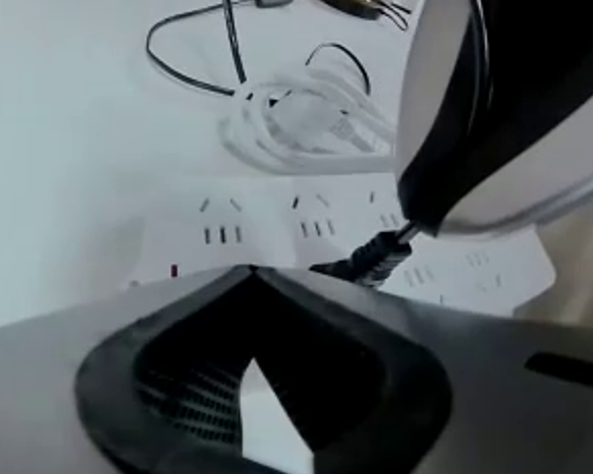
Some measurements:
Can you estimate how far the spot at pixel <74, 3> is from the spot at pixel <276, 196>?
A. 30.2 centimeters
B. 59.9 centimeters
A. 30.2 centimeters
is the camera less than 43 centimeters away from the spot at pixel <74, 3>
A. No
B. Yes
B. Yes
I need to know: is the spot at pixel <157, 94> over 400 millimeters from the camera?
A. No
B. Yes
A. No
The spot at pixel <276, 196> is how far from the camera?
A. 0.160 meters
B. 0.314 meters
A. 0.160 meters
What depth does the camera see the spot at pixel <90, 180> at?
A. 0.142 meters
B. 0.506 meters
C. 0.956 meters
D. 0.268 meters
A. 0.142 meters
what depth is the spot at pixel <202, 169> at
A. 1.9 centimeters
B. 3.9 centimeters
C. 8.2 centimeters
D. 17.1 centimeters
D. 17.1 centimeters
